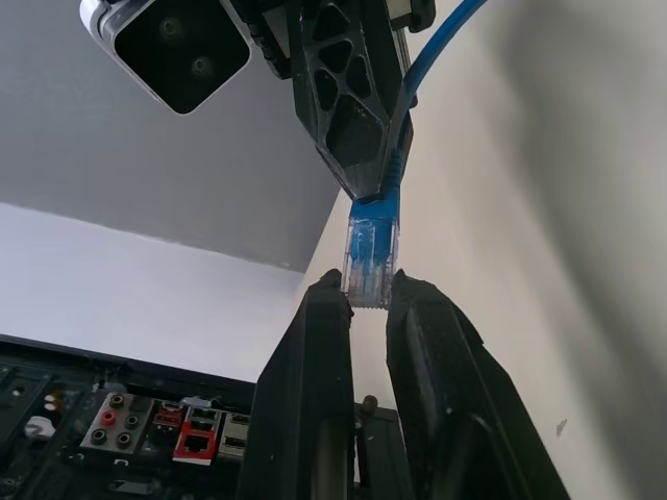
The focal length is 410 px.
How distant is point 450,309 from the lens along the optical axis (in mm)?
74

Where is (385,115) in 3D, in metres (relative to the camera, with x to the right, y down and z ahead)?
(0.012, -0.033, 0.100)

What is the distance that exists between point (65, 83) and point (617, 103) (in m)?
0.737

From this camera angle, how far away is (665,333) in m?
0.110

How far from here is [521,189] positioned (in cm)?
19.0

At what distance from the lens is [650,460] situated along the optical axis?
0.349ft

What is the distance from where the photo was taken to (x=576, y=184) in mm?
156

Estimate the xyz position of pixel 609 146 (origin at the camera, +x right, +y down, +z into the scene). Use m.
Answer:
(0.099, -0.038, 0.145)

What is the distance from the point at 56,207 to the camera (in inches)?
31.77

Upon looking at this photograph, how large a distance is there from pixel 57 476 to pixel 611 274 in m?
0.234

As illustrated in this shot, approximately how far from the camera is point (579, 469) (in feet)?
0.412

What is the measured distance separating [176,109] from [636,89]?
0.164 meters

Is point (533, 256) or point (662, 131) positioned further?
point (533, 256)

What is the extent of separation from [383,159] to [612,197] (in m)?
0.091

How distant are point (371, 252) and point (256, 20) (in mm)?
86

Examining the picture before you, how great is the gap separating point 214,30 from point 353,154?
0.082 metres

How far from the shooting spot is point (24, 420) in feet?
0.642

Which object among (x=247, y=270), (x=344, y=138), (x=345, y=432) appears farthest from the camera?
(x=247, y=270)

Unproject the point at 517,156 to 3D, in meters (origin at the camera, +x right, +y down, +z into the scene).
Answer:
(0.090, -0.047, 0.199)

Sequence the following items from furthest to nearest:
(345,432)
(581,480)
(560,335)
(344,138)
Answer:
1. (560,335)
2. (581,480)
3. (344,138)
4. (345,432)

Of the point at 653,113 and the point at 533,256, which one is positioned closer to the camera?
the point at 653,113

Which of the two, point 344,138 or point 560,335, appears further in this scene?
point 560,335

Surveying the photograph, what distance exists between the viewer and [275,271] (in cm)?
87.4
